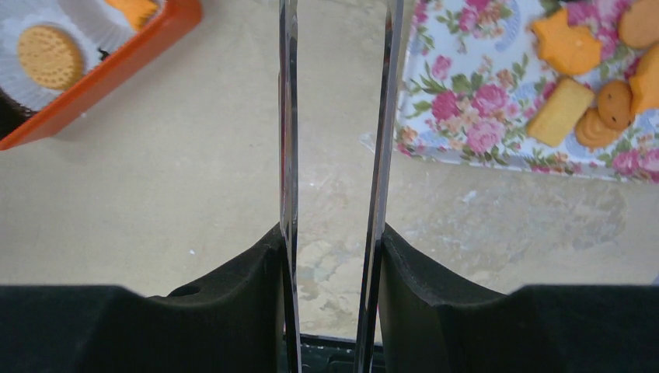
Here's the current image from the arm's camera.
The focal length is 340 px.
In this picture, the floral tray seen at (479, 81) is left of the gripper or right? That's right.
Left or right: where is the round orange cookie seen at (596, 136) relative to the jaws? Right.
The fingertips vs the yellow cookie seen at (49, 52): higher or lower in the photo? In the photo, the fingertips appear lower than the yellow cookie seen at (49, 52).
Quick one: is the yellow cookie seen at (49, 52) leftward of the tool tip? yes
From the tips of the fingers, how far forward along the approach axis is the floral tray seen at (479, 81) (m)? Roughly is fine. 0.18 m ahead.
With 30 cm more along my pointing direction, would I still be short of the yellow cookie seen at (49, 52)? no
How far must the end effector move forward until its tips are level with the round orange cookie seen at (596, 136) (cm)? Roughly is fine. 15 cm forward.
